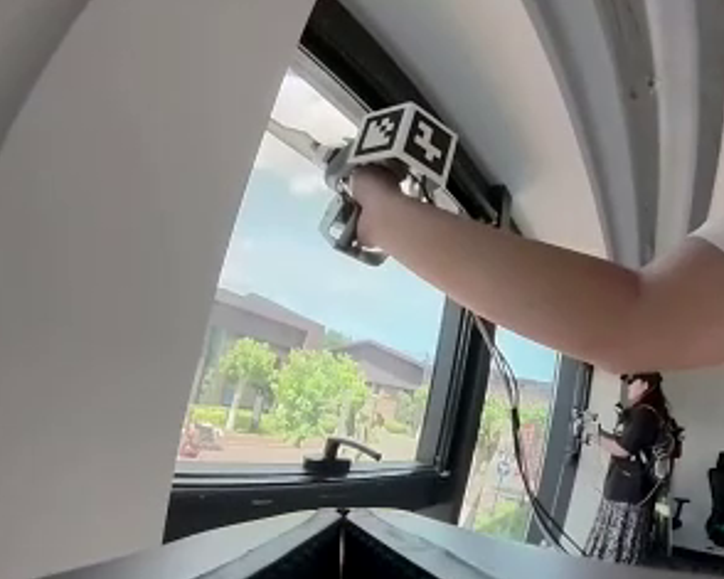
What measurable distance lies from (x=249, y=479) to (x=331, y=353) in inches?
11.63

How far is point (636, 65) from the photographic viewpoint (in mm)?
823

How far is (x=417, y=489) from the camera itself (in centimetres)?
83.2

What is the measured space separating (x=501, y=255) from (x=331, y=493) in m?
0.527

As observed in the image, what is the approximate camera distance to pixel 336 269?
0.749 m

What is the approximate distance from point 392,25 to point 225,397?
0.773 metres

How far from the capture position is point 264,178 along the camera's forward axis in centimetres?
62.5

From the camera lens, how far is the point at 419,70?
0.787m

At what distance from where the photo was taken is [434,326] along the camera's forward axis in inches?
40.57

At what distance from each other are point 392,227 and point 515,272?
0.125 m

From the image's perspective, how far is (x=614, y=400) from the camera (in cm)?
280.1

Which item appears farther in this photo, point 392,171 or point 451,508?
point 451,508

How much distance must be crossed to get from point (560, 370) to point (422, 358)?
179.5 cm

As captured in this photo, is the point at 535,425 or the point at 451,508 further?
the point at 535,425

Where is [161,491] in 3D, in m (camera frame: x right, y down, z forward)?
(-0.079, 0.078, 0.122)

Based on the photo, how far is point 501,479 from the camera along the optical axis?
1.664 meters

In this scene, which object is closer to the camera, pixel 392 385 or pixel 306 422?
pixel 306 422

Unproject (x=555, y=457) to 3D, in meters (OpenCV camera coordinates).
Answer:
(1.384, 1.155, 2.335)

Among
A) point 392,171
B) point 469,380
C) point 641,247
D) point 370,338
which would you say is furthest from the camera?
point 641,247

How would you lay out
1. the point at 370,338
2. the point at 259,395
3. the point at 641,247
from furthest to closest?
1. the point at 641,247
2. the point at 370,338
3. the point at 259,395

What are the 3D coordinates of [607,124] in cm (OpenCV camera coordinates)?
(78.8, -54.4, 106.3)

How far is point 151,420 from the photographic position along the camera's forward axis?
123 mm

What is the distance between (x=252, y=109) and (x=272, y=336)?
504 millimetres
